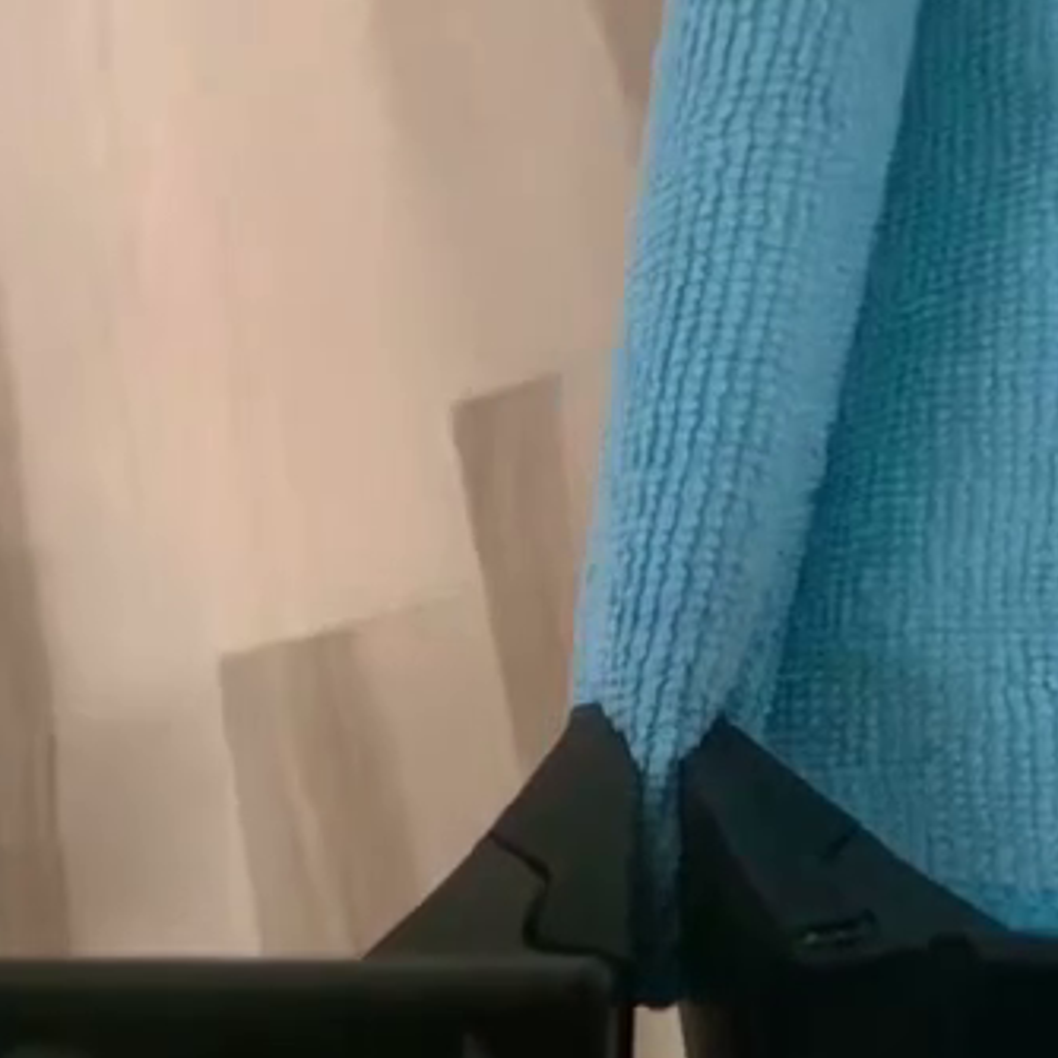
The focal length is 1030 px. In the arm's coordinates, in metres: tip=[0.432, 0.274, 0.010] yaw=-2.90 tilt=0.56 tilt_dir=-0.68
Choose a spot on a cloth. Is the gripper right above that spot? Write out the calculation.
Cloth: pixel (625, 666)
Spot straight below the gripper: (668, 730)
Offset right in the image ≈ 0.002 m
Offset up in the image ≈ 0.008 m
Image right, in the arm's axes = (cos(yaw), sin(yaw)) = (cos(-2.90), sin(-2.90)) = (-0.971, -0.239)
Image up, in the arm's axes = (-sin(yaw), cos(yaw)) = (0.239, -0.971)
Move = offset right × image right + offset up × image up = 0.002 × (-0.971, -0.239) + 0.008 × (0.239, -0.971) = (0.000, -0.008) m
New position = tip + move = (0.432, 0.274) + (0.000, -0.008) = (0.432, 0.266) m
Distance to move = √(0.000² + (-0.008)²) = 0.008 m
Lined up (within 0.02 m)? 0.008 < 0.02, so yes
